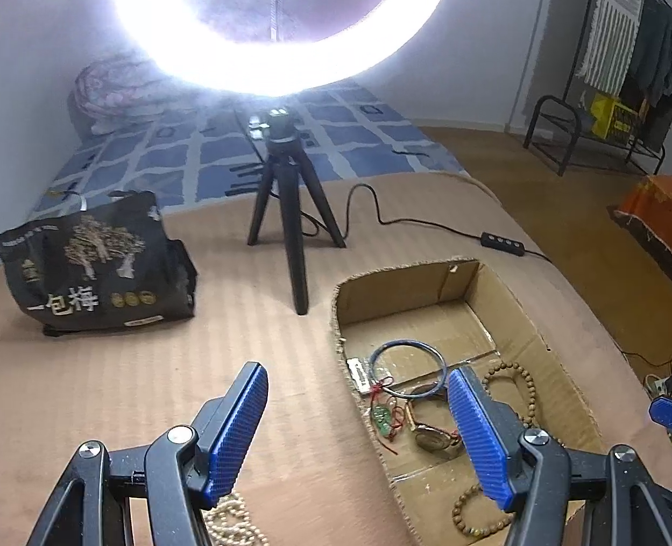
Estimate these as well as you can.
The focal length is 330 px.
At which pixel can you see a black tripod, and how far away, in m?
[294, 246], 0.33m
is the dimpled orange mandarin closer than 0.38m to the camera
I can't answer that: there isn't a dimpled orange mandarin in the photo.
Find the black snack bag and give the pixel.
[90, 267]
